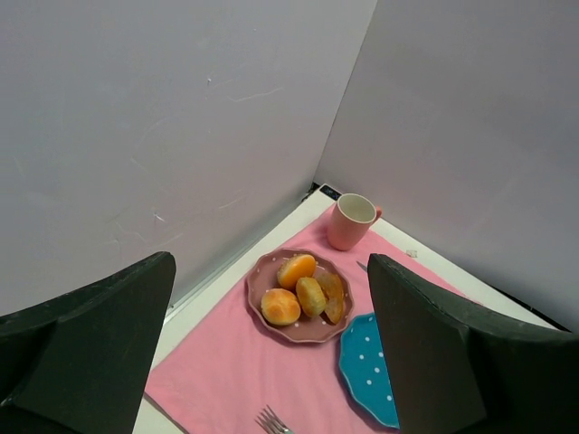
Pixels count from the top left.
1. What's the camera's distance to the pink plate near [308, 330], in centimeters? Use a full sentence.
Along the camera's viewing axis, the pink plate near [308, 330] is 59.7 cm out.
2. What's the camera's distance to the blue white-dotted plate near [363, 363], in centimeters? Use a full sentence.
Along the camera's viewing axis, the blue white-dotted plate near [363, 363] is 58.0 cm out.
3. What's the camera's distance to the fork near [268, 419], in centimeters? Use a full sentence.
Along the camera's viewing axis, the fork near [268, 419] is 49.2 cm out.
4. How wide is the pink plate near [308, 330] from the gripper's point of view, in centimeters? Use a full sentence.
The pink plate near [308, 330] is roughly 19.3 cm across.
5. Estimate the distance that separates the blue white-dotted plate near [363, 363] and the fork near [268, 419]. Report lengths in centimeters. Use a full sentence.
The distance of the blue white-dotted plate near [363, 363] from the fork near [268, 419] is about 18.1 cm.
